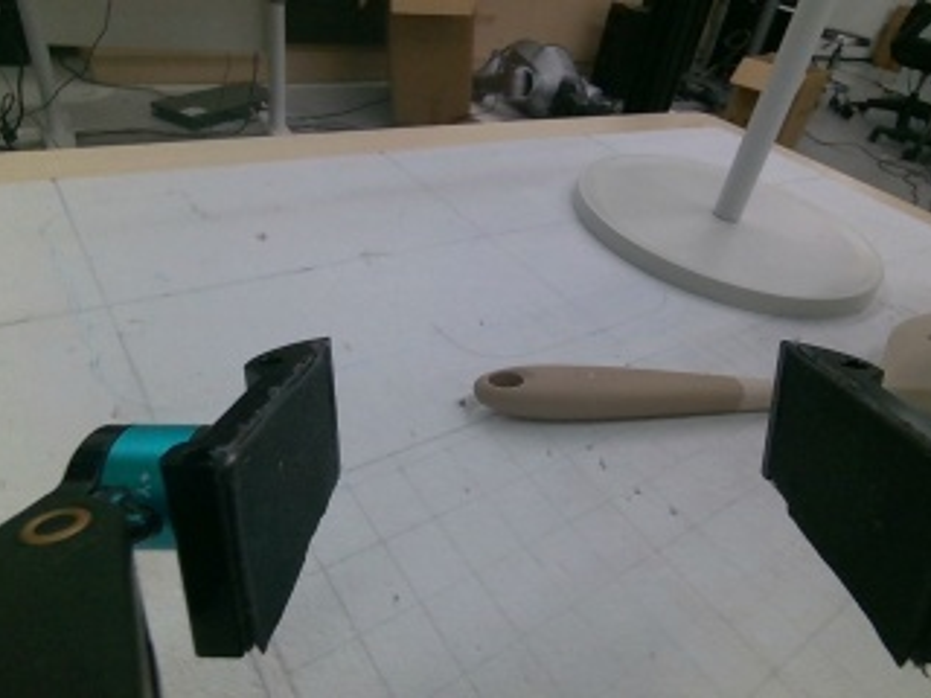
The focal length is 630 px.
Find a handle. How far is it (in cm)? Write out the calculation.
Position in the image: (525, 391)
Edge pixels: (624, 370), (624, 417)
Size in pixels = 417 − 370 = 47 px
Physical size ≈ 1.9 cm
Depth = focal length × physical size ÷ size in pixels = 630 × 1.9 ÷ 47 = 25.5 cm
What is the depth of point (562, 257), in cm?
36.9
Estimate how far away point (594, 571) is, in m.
0.202
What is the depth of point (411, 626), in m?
0.178
